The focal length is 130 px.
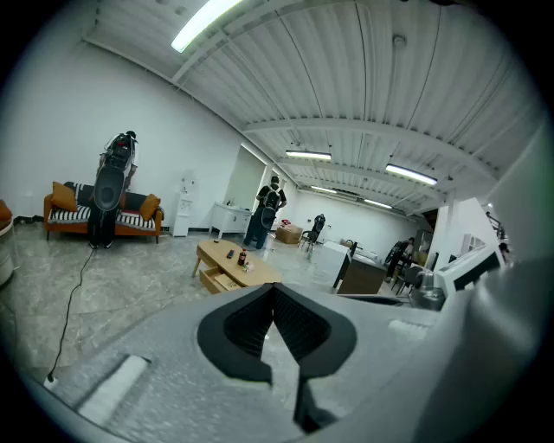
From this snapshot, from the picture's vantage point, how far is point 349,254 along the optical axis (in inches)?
68.53

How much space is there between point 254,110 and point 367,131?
2.226m

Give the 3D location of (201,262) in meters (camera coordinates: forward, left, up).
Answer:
(1.708, 1.057, -0.608)

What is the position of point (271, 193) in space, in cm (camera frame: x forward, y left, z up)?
(286.1, 6.5, 60.9)

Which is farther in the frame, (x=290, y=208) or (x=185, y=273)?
(x=290, y=208)

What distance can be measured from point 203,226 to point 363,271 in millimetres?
3335

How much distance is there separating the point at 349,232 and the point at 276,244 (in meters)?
3.367

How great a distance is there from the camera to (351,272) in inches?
55.99

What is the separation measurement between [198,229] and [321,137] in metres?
3.633

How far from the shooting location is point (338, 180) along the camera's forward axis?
16.056ft

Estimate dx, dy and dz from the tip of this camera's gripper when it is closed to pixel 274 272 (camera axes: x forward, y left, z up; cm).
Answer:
(110.6, 0.3, -44.5)

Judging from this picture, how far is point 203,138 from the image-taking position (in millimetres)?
2365

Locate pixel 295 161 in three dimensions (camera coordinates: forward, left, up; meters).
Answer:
(4.281, -0.739, 2.067)

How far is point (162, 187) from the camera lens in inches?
78.10

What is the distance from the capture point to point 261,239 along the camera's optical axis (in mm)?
3122

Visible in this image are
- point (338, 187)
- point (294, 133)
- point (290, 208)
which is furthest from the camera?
point (290, 208)

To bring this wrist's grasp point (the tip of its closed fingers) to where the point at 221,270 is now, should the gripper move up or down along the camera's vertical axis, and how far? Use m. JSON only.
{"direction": "down", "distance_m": 0.382}

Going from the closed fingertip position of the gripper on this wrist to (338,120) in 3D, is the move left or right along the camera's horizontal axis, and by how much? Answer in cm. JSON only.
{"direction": "right", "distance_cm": 110.5}

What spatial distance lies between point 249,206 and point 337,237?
12.960 ft

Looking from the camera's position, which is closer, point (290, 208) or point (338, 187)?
point (338, 187)

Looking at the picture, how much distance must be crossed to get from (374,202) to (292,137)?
13.774 ft

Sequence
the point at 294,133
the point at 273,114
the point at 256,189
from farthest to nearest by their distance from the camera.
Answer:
the point at 256,189 > the point at 294,133 > the point at 273,114

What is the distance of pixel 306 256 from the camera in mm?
3769

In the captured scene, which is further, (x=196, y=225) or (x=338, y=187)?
(x=338, y=187)

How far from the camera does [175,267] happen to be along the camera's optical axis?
1.359 meters

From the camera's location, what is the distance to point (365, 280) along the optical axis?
132.6 centimetres

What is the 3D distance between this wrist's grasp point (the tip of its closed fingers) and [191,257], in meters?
2.129
